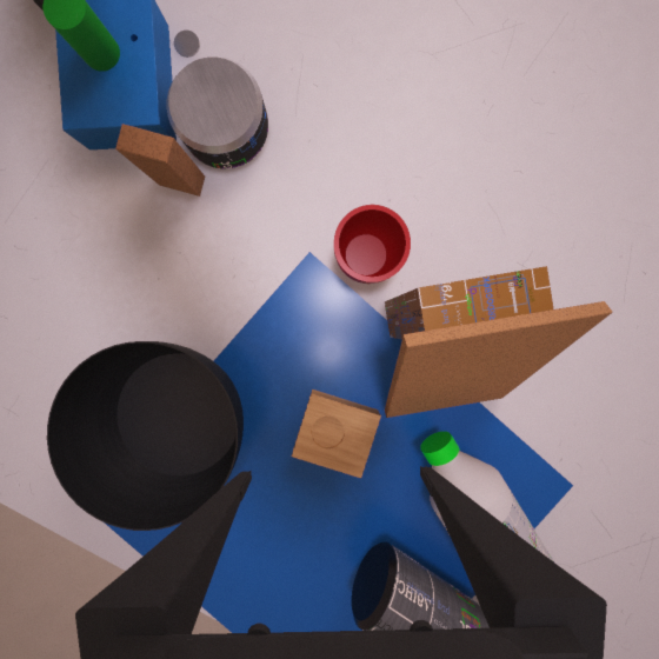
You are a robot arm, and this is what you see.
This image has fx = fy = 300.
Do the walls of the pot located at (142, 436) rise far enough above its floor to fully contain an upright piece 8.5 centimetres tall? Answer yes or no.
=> no
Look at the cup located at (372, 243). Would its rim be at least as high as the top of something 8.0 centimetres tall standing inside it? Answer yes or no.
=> no
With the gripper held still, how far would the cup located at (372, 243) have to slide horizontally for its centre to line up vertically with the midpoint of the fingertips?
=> ~14.1 centimetres
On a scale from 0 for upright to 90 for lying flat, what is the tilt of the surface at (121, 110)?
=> ~90°
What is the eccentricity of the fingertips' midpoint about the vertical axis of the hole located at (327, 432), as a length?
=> ~3.2 centimetres
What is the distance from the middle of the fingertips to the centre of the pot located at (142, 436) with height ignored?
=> ~15.2 centimetres
